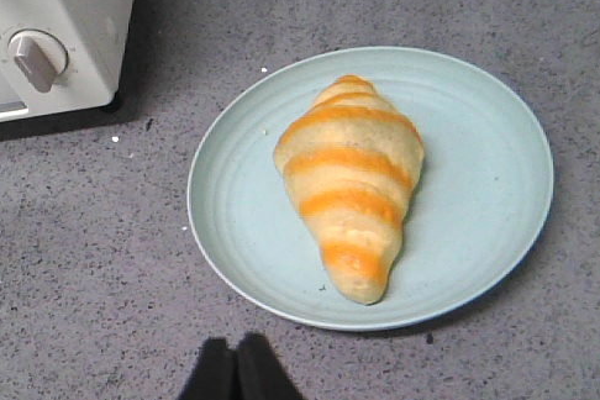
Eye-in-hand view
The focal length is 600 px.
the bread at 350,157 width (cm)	8
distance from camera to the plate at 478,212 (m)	0.33
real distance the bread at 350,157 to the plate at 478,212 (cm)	8
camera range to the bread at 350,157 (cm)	32
